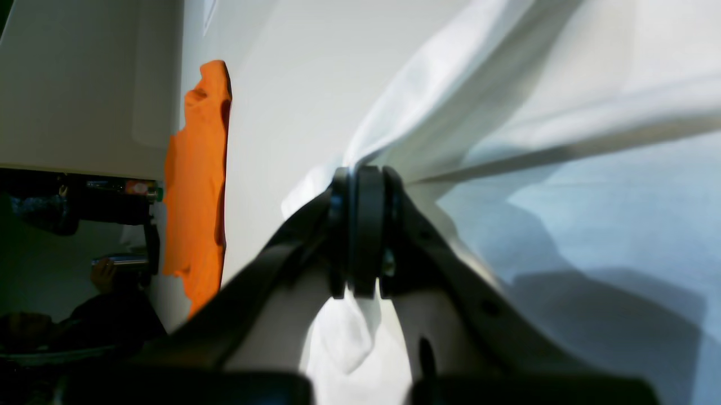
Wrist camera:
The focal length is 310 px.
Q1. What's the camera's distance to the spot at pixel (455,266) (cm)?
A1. 7.6

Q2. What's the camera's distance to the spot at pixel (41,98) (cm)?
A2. 62.8

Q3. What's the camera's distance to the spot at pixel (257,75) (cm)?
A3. 33.3

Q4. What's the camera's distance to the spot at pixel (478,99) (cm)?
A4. 12.6

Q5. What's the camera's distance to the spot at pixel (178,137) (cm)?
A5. 64.0

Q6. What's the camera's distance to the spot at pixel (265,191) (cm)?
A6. 30.9

